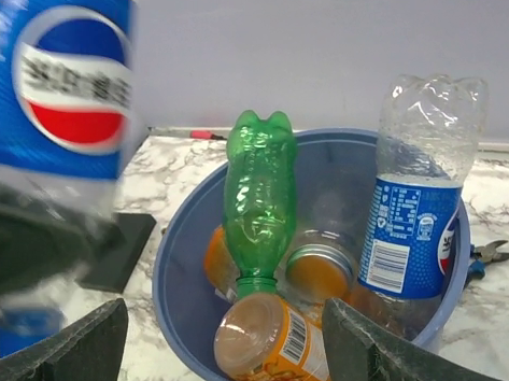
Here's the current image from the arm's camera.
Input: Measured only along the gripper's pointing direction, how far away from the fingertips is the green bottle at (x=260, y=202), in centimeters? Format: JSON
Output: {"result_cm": 16.0}
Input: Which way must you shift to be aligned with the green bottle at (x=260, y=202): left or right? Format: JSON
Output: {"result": "right"}
